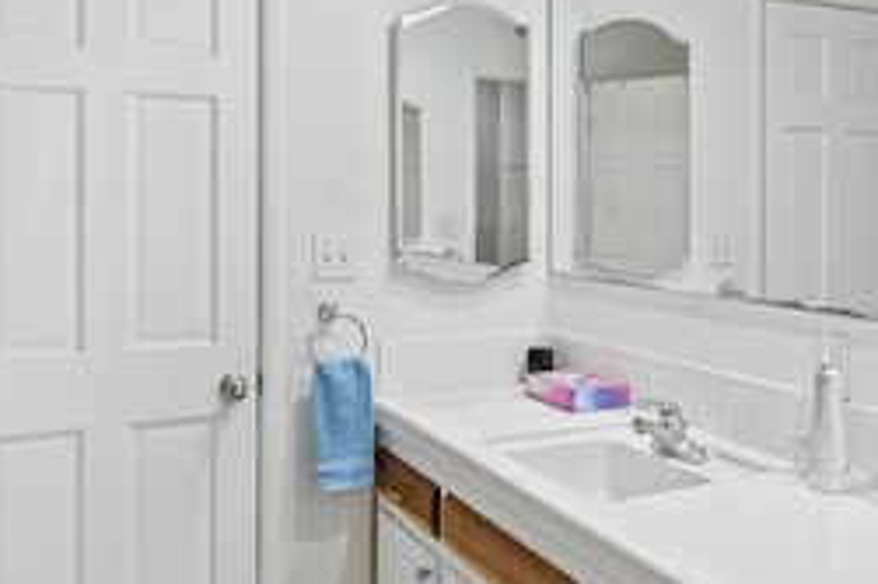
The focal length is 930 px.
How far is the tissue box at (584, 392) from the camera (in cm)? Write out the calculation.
Edge pixels: (524, 385), (631, 402)
True size ≈ 27.1 cm
Size in the image = √((631 − 524)² + (402 − 385)²) = 108 px
Depth = focal length × true size ÷ size in the image = 930 × 27.1 ÷ 108 = 233.4 cm
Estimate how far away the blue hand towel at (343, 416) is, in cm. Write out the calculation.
Edge pixels: (339, 356), (345, 492)
True size ≈ 33.3 cm
Size in the image = √((345 − 339)² + (492 − 356)²) = 136 px
Depth = focal length × true size ÷ size in the image = 930 × 33.3 ÷ 136 = 227.7 cm
